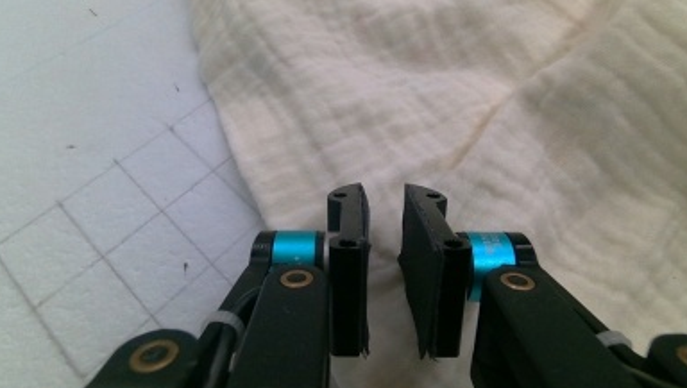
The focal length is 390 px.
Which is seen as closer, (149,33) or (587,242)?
(587,242)

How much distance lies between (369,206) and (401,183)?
12 millimetres

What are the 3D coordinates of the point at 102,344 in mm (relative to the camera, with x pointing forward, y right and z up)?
(99, -62, -39)

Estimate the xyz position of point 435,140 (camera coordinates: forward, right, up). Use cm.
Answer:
(11.9, 2.8, 1.6)

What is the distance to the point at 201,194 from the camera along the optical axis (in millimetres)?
121

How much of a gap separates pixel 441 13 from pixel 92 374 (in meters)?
0.16

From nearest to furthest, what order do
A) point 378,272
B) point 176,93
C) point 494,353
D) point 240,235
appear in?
1. point 494,353
2. point 378,272
3. point 240,235
4. point 176,93

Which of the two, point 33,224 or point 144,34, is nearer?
point 33,224

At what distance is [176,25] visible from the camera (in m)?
0.16

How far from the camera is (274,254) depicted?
8.0cm

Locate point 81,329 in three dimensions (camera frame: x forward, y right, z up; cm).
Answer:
(10.1, -6.9, -3.6)

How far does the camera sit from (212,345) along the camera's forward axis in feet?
0.20

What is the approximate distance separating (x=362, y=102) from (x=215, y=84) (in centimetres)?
5.0

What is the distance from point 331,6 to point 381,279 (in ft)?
0.35

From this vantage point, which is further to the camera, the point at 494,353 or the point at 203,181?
the point at 203,181

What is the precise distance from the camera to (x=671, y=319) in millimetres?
93

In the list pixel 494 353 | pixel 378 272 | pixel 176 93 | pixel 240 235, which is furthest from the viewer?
pixel 176 93

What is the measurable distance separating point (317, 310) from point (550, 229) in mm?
70

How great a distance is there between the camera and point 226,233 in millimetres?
115

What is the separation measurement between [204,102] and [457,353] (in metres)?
0.11

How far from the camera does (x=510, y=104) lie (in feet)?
0.42

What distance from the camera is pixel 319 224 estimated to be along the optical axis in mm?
99

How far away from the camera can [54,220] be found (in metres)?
0.12
